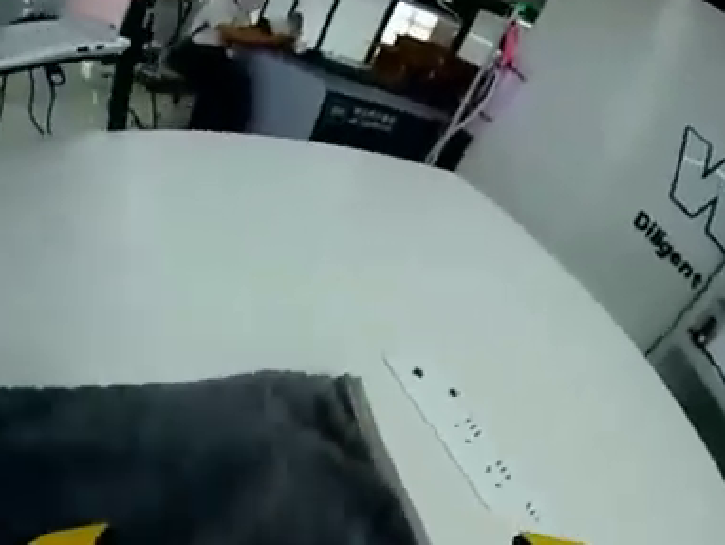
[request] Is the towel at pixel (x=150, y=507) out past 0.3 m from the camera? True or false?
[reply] False
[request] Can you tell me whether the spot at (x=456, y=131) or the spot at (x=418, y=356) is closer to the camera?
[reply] spot at (x=418, y=356)
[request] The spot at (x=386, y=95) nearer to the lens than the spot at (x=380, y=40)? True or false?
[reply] True
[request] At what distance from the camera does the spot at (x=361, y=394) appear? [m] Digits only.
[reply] 0.26
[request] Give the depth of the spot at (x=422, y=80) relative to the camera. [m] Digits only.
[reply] 2.48
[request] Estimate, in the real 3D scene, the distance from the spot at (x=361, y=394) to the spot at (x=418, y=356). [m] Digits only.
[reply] 0.08
